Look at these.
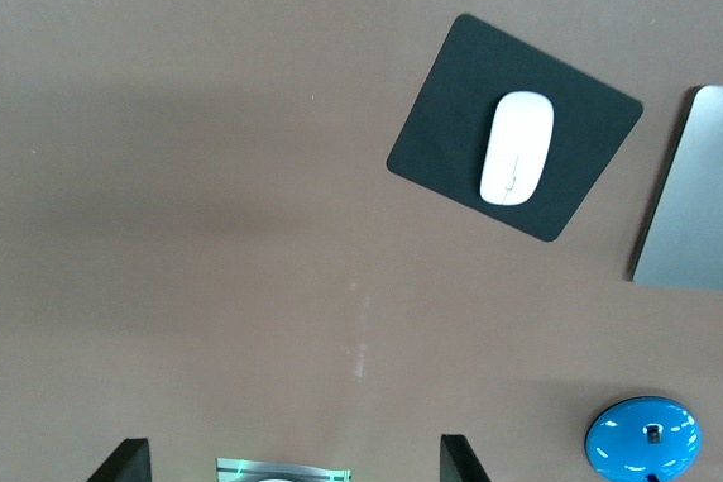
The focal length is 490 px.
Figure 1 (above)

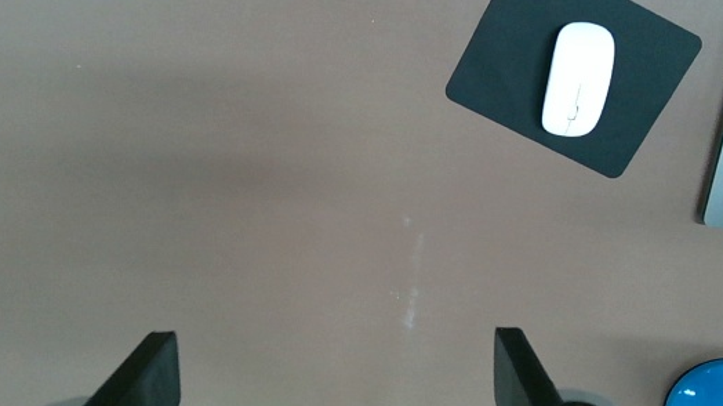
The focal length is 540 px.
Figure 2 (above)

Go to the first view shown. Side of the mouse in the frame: right.
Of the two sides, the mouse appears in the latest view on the right.
